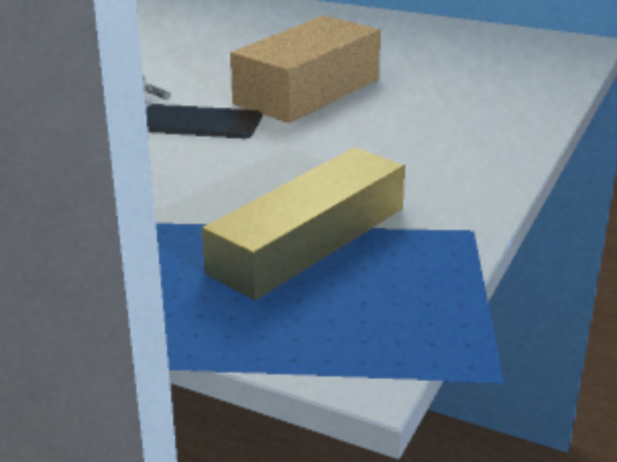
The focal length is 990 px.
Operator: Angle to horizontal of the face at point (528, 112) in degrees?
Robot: 0 deg
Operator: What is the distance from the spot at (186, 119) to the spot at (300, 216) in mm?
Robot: 350 millimeters
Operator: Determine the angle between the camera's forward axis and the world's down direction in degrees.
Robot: 60 deg
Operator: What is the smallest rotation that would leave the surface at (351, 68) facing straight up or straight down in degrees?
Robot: 90 deg
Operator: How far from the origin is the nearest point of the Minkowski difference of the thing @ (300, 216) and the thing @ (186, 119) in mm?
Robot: 175 millimeters
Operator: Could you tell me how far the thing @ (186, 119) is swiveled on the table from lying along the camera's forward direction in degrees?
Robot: 80 deg
